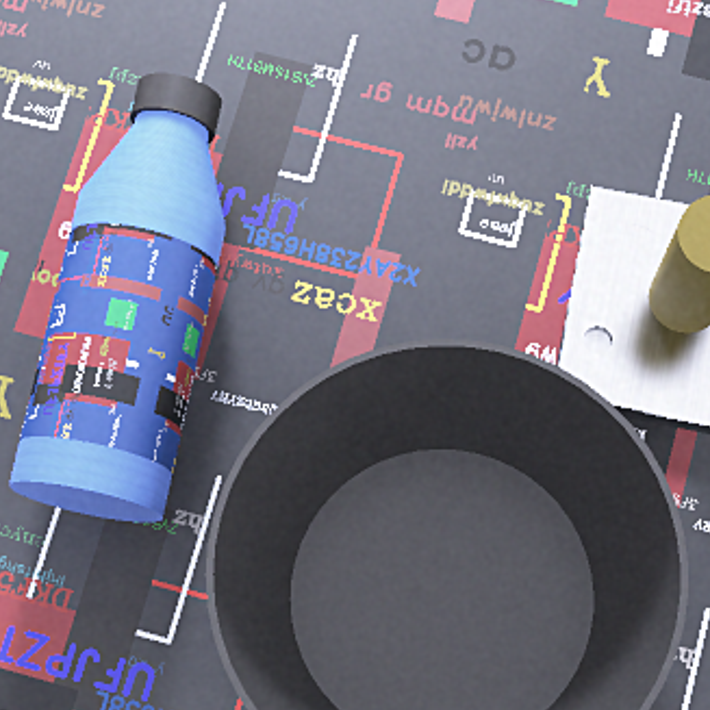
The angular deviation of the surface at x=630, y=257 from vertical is 90°.
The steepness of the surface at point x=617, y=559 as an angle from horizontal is 65°.
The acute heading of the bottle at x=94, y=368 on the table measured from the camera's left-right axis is 79°.
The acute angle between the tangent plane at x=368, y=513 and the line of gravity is 90°.
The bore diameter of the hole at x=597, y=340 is 10 mm.
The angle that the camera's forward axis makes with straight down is 17°.
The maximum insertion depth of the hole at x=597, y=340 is 4 mm.
